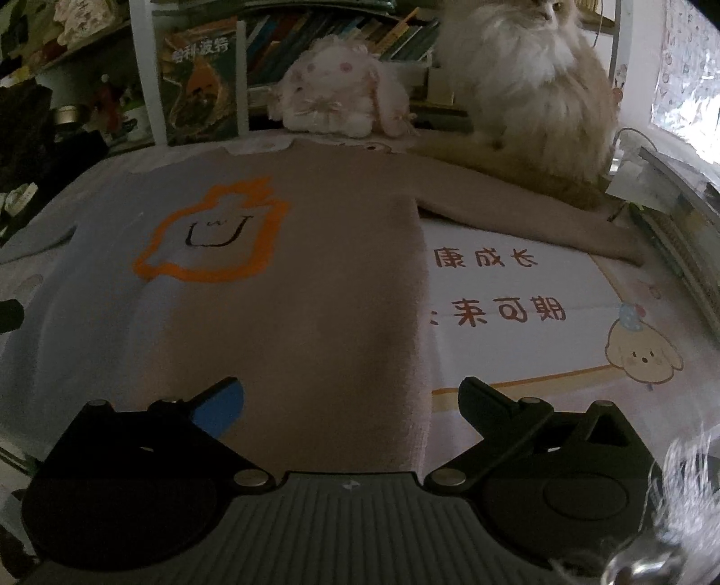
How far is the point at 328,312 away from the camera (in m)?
0.221

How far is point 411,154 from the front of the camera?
41.7 centimetres

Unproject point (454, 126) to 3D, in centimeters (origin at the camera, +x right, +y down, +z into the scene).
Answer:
(19.9, -32.5, 55.1)

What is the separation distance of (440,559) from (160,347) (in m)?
0.211

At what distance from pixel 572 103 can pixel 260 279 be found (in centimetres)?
40.0

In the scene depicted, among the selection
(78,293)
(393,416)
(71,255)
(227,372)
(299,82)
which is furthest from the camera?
(299,82)

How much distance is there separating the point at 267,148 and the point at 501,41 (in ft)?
1.199

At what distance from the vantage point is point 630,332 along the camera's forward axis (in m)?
0.209

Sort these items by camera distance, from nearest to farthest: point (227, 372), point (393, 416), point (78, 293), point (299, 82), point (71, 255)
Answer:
point (393, 416) < point (227, 372) < point (78, 293) < point (71, 255) < point (299, 82)

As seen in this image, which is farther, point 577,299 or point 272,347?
point 577,299

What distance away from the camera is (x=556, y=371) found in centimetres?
19.1

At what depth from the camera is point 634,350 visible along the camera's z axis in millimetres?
196

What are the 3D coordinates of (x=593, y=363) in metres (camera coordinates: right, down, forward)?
(0.176, 0.046, 0.192)

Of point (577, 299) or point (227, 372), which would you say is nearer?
point (227, 372)

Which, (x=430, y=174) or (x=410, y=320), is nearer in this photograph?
(x=410, y=320)

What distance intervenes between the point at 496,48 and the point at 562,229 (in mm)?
225

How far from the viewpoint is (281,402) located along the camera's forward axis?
17.3 centimetres

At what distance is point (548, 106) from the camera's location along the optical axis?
0.295m

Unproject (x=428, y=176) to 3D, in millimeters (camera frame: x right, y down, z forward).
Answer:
(93, -144, 366)

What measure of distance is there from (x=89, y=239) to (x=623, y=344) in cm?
54.2

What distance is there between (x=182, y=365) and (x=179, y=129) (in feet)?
1.735

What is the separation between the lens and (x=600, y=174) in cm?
33.4

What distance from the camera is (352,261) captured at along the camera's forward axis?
256mm
